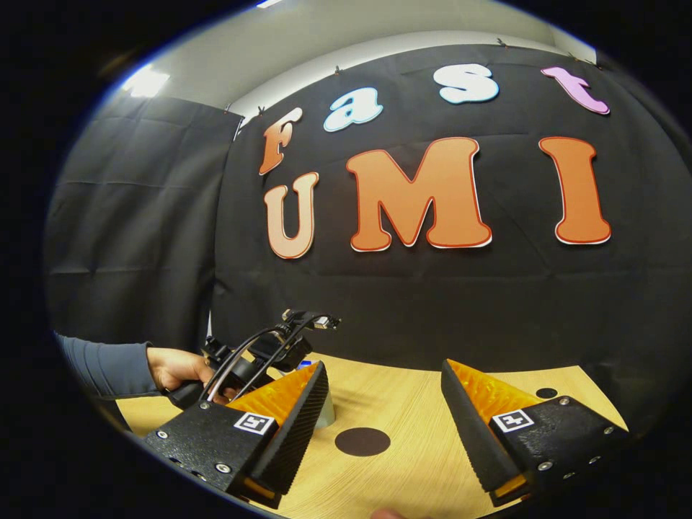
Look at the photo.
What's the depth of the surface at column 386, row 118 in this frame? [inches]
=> 21.3 in
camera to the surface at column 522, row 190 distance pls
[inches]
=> 14.0 in
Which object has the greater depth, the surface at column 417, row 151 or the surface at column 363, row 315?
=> The surface at column 363, row 315
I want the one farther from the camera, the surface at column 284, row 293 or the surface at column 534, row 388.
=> The surface at column 284, row 293
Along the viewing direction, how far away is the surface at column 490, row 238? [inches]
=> 16.2 in
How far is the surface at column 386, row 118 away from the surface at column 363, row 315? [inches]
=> 25.4 in
